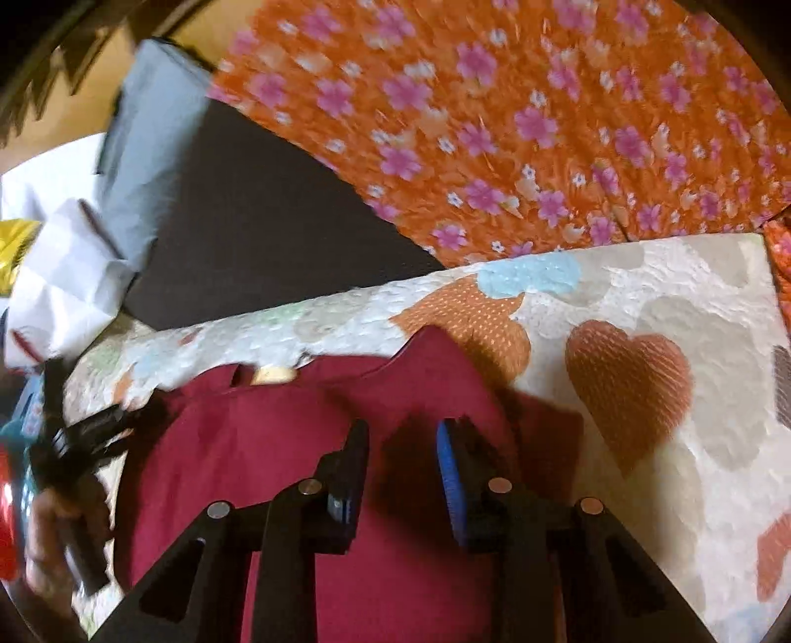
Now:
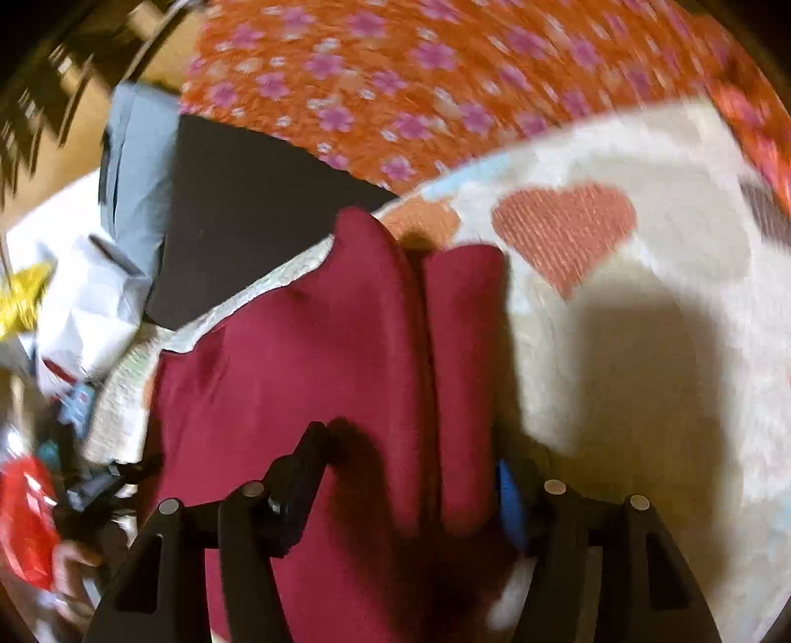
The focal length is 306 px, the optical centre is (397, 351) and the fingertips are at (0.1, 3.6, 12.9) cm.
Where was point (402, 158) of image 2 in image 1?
[459, 226]
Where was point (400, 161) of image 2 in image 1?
[456, 229]
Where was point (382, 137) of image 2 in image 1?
[446, 198]
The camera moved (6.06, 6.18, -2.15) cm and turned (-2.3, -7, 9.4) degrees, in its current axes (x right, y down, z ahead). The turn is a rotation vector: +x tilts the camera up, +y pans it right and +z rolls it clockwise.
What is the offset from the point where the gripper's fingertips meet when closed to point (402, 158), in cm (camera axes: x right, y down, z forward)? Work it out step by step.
In image 1: (459, 226)
Lens distortion: significant, but it mostly cancels in the depth
Without the rotation = (459, 226) rotated by (2.3, 7, -9.4) degrees = (477, 195)
Parallax in x = 477 - 402 = 75 px
Pixels from centre = 477 - 397 = 80 px
Depth = (focal length · move right - pixels from centre · move ahead) / parallax = (306 · 6.06 - 80 · (-2.15)) / 75 = (1854.36 - (-172)) / 75 = 2026.36 / 75 = 27.0 cm
Right of the camera ≈ 0.5 cm
Down from the camera ≈ -20.0 cm
Offset = (right, down, depth) - fingertips = (0.5, -20.0, 27.0) - (0.1, 3.6, 12.9) = (0.4, -23.6, 14.1) cm
Between the fingers? no
